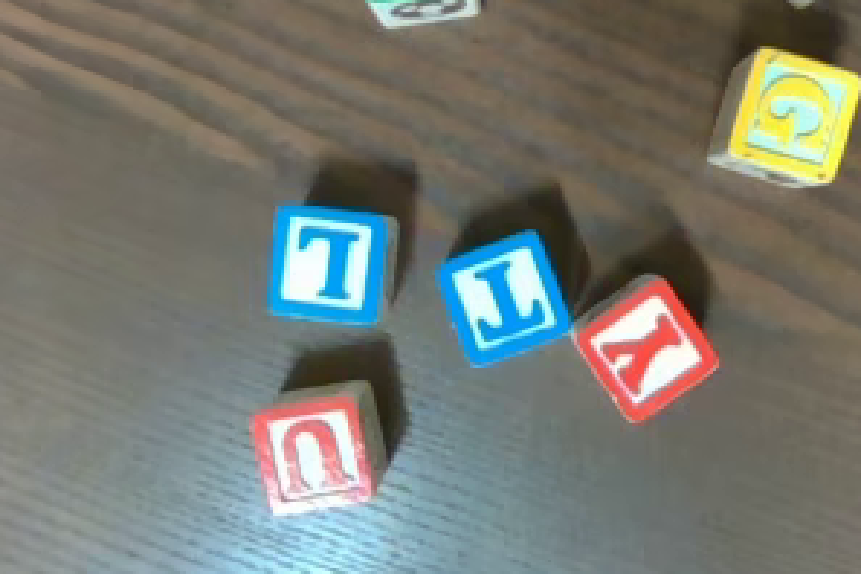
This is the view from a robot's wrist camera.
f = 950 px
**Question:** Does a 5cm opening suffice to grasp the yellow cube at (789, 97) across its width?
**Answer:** Yes

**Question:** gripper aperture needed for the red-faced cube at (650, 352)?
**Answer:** 2.9cm

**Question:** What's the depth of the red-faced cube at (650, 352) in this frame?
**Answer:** 25.8cm

